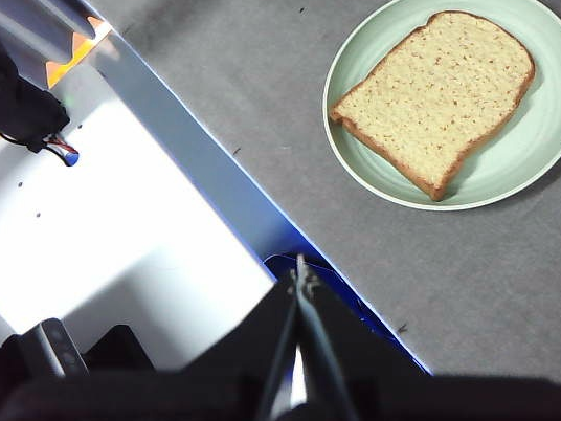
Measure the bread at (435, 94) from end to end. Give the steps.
Physical size: about 14.0 cm
Edges: (383, 156), (495, 25)
Size in pixels = sqrt((495 - 383)^2 + (156 - 25)^2) = 172 px
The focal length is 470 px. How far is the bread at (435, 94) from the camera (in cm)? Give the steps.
Distance = focal length * physical size / size in pixels = 470 * 14.0 / 172 = 38.3 cm
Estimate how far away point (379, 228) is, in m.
0.386
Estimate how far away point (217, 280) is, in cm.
41.1
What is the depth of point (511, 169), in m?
0.359
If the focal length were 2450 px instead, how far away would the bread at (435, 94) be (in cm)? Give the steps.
Distance = focal length * physical size / size in pixels = 2450 * 14.0 / 172 = 199.4 cm
